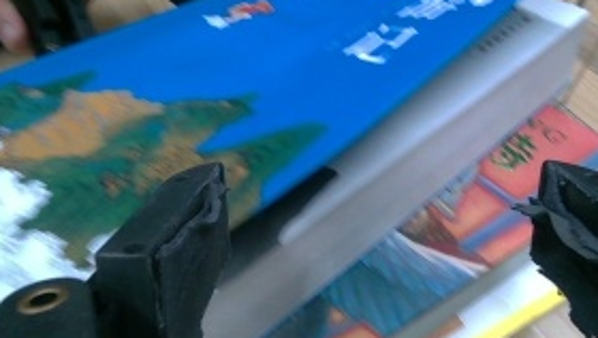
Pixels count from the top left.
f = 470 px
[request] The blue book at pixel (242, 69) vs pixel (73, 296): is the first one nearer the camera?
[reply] No.
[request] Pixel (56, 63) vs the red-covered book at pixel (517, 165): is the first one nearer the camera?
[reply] No.
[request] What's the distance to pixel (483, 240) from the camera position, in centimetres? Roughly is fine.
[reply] 16 centimetres.
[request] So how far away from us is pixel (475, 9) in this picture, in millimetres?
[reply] 165 millimetres.
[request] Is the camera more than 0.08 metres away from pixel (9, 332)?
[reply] No.
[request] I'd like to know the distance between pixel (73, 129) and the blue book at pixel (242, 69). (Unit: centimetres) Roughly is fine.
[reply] 6 centimetres.
